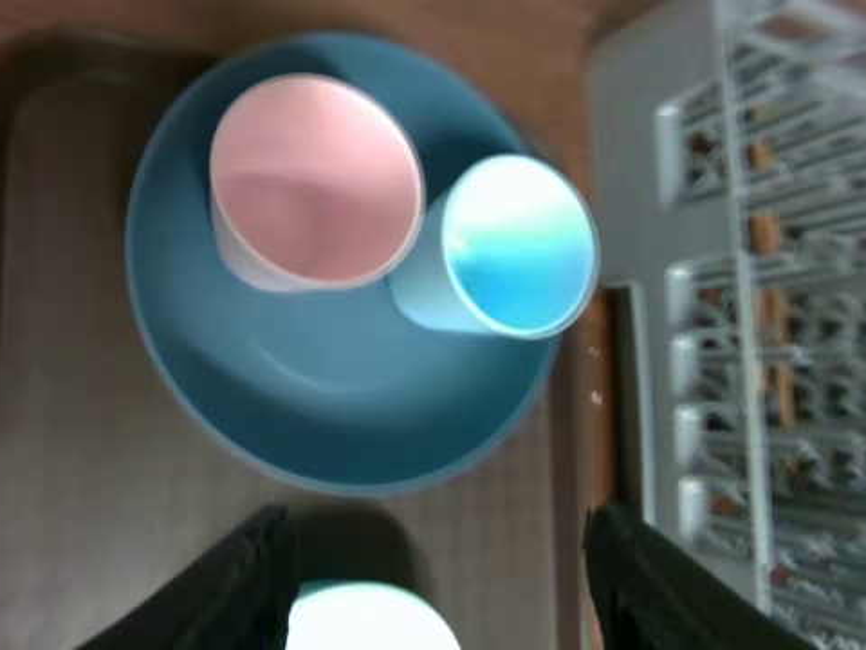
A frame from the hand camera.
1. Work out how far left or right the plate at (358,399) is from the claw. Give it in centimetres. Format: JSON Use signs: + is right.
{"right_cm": -3.9}
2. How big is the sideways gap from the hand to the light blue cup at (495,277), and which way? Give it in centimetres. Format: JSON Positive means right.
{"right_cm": 2.9}
